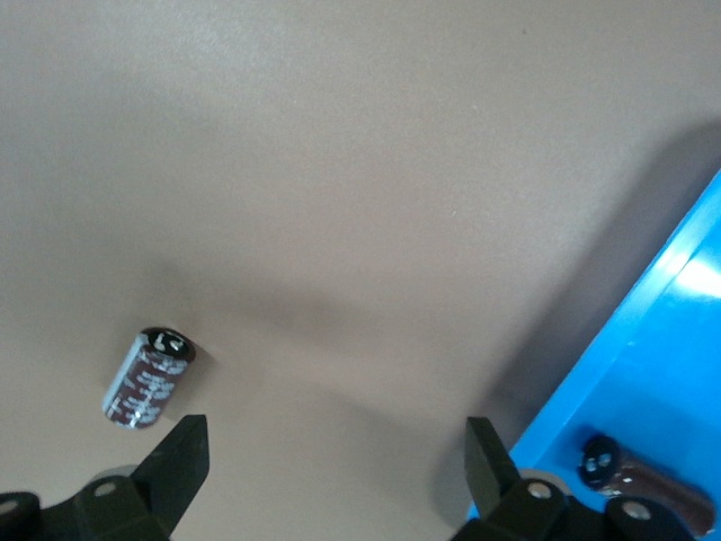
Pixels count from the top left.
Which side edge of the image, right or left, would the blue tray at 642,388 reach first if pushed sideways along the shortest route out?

right

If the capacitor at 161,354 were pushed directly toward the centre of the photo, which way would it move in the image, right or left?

right

